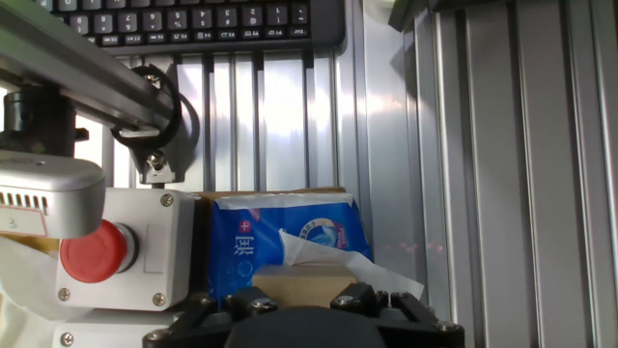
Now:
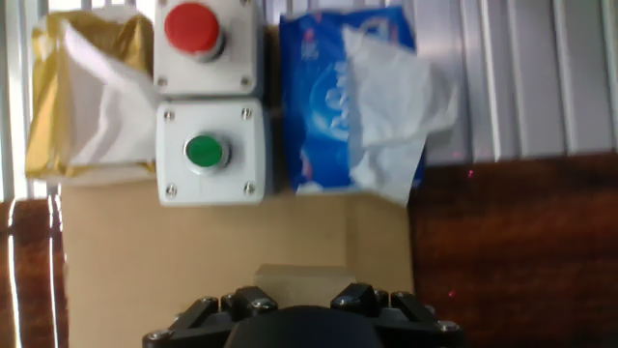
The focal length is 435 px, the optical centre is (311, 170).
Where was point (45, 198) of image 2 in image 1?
out of view
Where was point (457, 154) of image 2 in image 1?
out of view
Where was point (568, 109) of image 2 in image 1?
[537, 311]
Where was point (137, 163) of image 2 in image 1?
out of view
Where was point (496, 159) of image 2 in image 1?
out of view
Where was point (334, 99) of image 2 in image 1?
hidden
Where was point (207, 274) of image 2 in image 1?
out of view
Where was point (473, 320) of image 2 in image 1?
out of view
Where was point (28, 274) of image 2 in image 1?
out of view
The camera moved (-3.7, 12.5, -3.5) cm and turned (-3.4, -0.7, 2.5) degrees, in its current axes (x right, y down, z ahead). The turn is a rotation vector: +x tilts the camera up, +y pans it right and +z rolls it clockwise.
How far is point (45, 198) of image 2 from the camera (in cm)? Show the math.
In image 1: out of view, so can't triangulate
Estimated depth ≈ 37.6 cm
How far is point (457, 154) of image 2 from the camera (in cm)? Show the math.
In image 1: out of view, so can't triangulate
Estimated depth ≈ 36.0 cm
